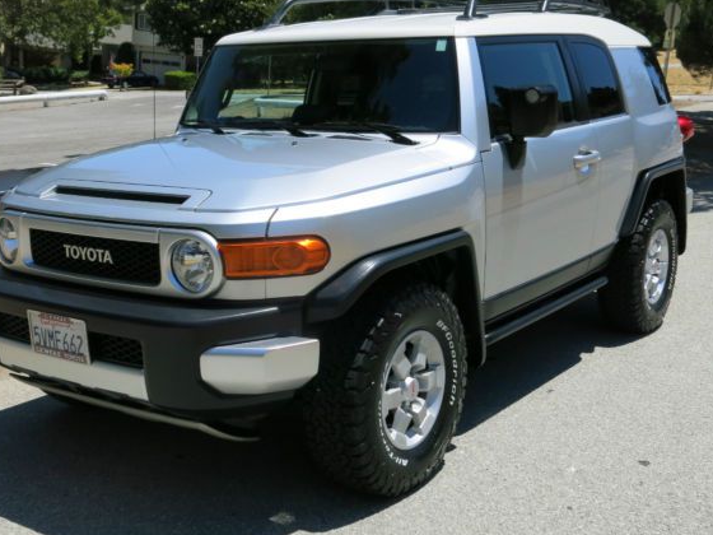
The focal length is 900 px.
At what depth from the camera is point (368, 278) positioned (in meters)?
3.40

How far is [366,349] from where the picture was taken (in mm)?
3438

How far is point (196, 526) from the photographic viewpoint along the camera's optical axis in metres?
3.56

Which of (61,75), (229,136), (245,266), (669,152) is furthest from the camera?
(61,75)

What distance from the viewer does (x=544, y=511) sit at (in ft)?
12.1

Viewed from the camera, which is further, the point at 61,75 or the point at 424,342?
the point at 61,75

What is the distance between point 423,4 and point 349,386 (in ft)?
14.3

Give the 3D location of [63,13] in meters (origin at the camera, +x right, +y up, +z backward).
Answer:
(-17.51, 15.16, -53.40)

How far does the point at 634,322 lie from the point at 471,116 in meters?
2.36

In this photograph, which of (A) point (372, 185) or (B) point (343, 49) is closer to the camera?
(A) point (372, 185)

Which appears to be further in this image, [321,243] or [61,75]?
[61,75]

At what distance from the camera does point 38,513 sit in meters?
3.64

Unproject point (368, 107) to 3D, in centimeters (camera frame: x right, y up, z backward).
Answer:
(6, 78, -442)

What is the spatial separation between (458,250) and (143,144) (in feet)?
5.50

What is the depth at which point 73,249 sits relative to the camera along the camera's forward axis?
3.55 meters

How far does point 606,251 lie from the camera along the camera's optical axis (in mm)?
5595

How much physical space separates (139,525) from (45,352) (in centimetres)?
78

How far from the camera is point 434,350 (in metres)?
3.84

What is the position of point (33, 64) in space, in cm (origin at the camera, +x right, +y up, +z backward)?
(-2571, 1618, -7126)

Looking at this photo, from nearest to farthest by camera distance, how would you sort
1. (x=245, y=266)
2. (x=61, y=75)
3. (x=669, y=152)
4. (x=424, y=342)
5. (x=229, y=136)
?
(x=245, y=266)
(x=424, y=342)
(x=229, y=136)
(x=669, y=152)
(x=61, y=75)

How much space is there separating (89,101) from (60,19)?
17103 millimetres

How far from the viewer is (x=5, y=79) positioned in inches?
1864

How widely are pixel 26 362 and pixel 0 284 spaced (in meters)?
0.34
